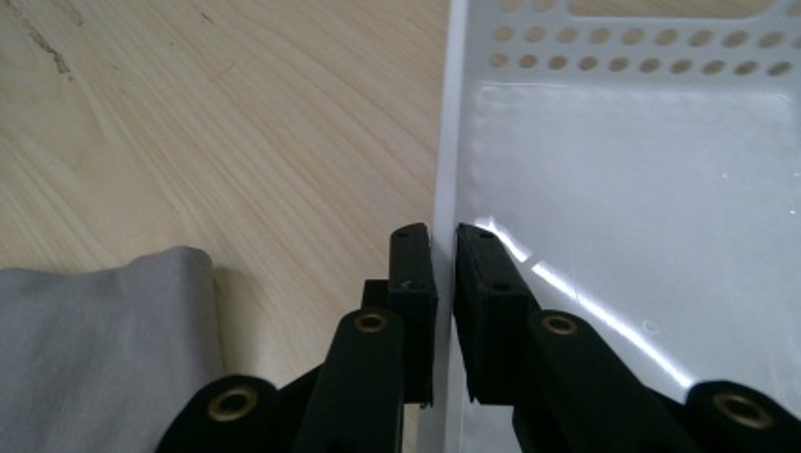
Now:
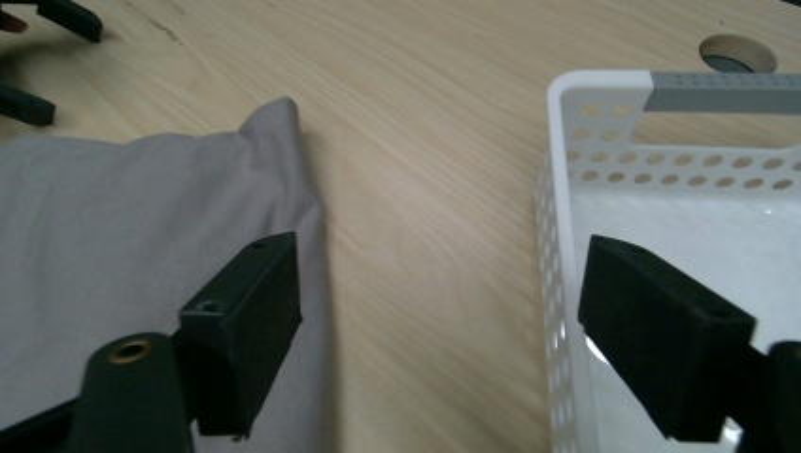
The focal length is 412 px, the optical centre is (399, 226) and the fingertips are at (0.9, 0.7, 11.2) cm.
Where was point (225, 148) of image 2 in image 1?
[95, 310]
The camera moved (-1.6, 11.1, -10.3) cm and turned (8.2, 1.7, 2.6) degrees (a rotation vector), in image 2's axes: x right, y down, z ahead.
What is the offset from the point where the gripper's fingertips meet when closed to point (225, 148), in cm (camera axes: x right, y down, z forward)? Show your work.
In image 1: (95, 310)
Lens distortion: small
Without the rotation = (95, 310) rotated by (-8.2, -1.7, -2.6) degrees = (67, 392)
Shift in y = 392 − 148 = 244 px
Pixels from centre = 392 − 226 = 166 px
Depth = (focal length × move down − pixels from centre × move ahead) ÷ shift = (412 × 11.1 − 166 × (-10.3)) ÷ 244 = (4573.2 − (-1709.8)) ÷ 244 = 6283 ÷ 244 = 25.8 cm
Right of the camera = (x − centre x) × depth ÷ focal length = (225 − 399) × 25.8 ÷ 412 = -10.9 cm
Down from the camera = (y − centre y) × depth ÷ focal length = (148 − 226) × 25.8 ÷ 412 = -4.9 cm
Offset = (right, down, depth) − fingertips = (-10.9, -4.9, 25.8) − (0.9, 0.7, 11.2) = (-11.8, -5.6, 14.6) cm
Is that point where the fingertips would close? no
